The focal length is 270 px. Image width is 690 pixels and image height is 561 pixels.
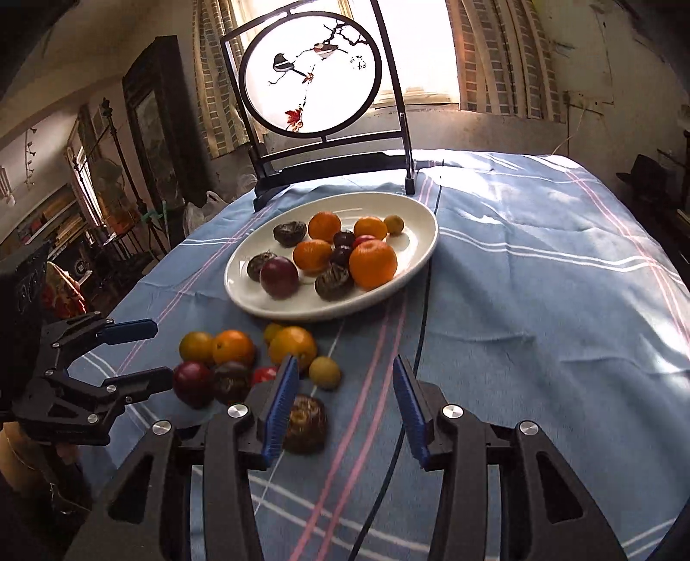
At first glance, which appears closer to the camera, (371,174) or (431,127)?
(371,174)

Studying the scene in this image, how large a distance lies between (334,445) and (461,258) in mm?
210

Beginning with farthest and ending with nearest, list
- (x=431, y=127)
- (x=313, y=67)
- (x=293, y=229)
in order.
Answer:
1. (x=431, y=127)
2. (x=313, y=67)
3. (x=293, y=229)

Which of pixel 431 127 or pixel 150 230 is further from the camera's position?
pixel 150 230

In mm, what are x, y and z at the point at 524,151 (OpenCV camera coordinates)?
(772, -620, 837)

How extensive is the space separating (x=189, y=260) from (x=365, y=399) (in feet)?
1.386

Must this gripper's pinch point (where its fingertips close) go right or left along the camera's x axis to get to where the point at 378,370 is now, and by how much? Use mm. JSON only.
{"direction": "right", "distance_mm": 23}

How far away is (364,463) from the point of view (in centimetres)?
13.9

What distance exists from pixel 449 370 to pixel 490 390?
0.034 m

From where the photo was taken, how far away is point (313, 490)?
0.129 metres

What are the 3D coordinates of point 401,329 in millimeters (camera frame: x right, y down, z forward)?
(46, 30, 218)

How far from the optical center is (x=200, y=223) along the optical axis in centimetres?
119.9

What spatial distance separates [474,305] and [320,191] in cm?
42.6

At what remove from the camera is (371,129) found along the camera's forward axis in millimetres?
1046

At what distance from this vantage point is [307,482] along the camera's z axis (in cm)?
13.4

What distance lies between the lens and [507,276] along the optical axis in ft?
0.763

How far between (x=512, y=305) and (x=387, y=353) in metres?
0.111

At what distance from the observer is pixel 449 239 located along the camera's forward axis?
0.284m

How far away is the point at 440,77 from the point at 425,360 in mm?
1200

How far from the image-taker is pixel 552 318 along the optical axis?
0.590 ft

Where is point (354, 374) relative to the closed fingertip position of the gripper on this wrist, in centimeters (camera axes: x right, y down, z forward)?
(0.5, 2.4, 6.6)

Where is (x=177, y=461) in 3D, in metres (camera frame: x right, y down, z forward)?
(-0.052, 0.051, 0.057)

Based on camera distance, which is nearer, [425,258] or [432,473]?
[432,473]

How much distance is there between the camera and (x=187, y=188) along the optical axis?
4.412 ft

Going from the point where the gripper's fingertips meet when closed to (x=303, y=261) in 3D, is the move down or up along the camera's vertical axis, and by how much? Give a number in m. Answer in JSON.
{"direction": "up", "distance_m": 0.071}

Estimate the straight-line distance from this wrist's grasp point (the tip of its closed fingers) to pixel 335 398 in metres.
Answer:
0.066

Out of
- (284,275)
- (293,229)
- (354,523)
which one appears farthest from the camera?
(293,229)
